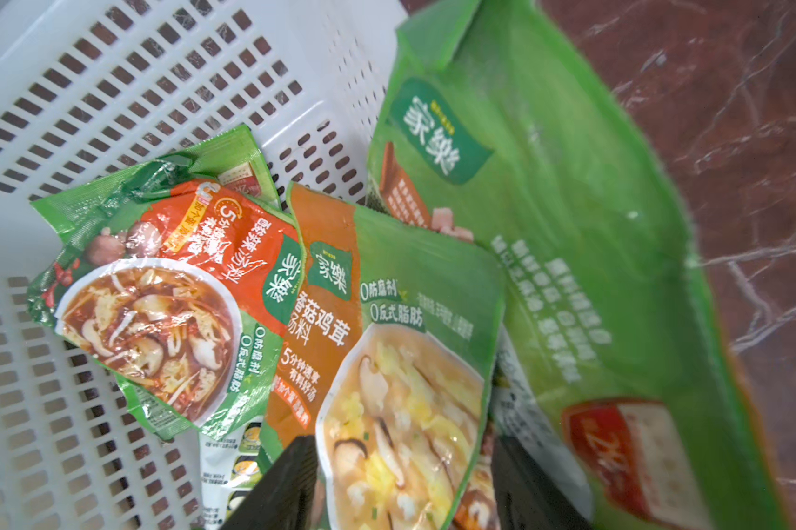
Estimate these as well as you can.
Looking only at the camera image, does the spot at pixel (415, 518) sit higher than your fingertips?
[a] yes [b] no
b
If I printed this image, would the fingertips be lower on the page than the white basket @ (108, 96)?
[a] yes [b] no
a
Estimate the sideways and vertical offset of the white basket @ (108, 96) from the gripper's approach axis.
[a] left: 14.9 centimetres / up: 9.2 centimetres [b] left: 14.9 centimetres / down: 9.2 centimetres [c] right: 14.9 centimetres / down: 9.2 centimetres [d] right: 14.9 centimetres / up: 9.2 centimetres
a
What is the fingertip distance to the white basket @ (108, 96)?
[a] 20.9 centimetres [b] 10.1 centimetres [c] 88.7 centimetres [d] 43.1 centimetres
a
